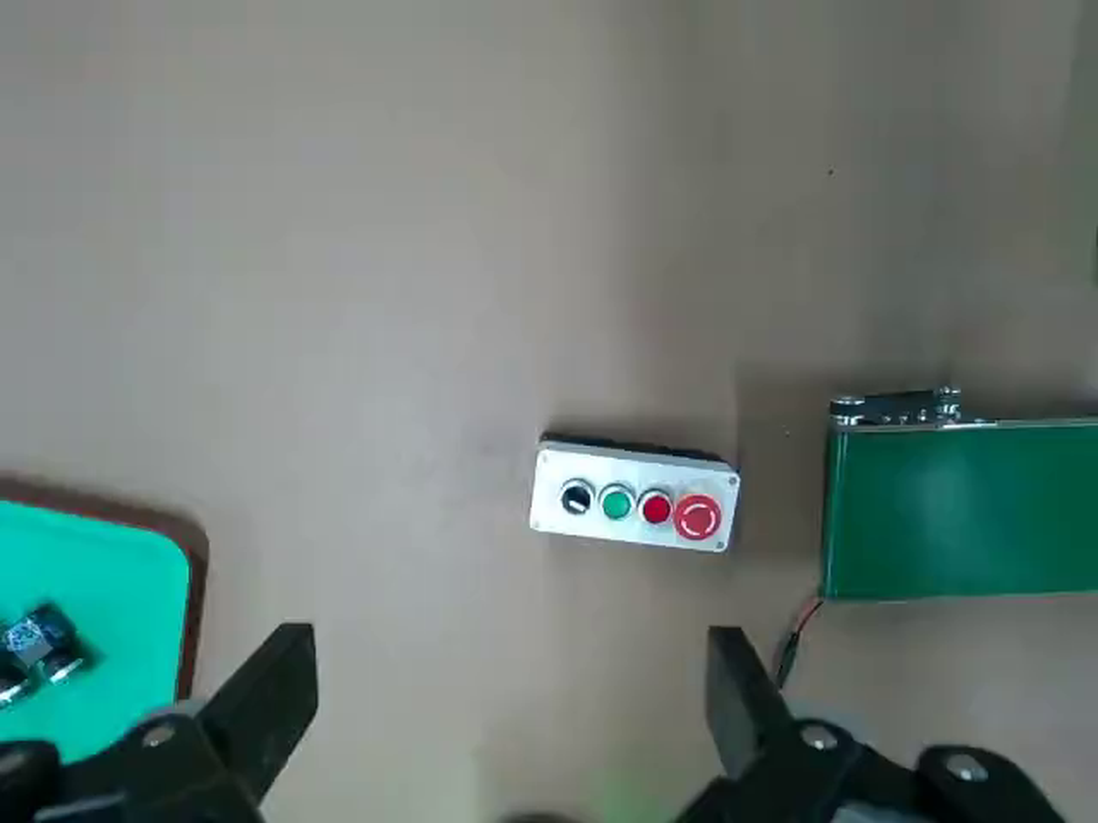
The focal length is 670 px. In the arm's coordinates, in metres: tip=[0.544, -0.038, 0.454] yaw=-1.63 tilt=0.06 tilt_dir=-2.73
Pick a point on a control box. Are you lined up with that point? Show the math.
Control box: at (635, 498)
Where the gripper would land: (537, 386)
Gap right in the picture ~ 0.081 m
Gap up in the picture ~ -0.085 m
Picture right, in the arm's axes = (cos(yaw), sin(yaw)) = (cos(-1.63), sin(-1.63)) = (-0.059, -0.998)
Picture up, in the arm's axes = (-sin(yaw), cos(yaw)) = (0.998, -0.059)
Move = gap right * picture right + gap up * picture up = 0.081 * (-0.059, -0.998) + (-0.085) * (0.998, -0.059) = (-0.090, -0.076) m
Target = tip + move = (0.544, -0.038) + (-0.090, -0.076) = (0.454, -0.114) m
Distance to move = sqrt((-0.090)**2 + (-0.076)**2) = 0.118 m
Lined up (within 0.02 m)? 0.118 >= 0.02, so no
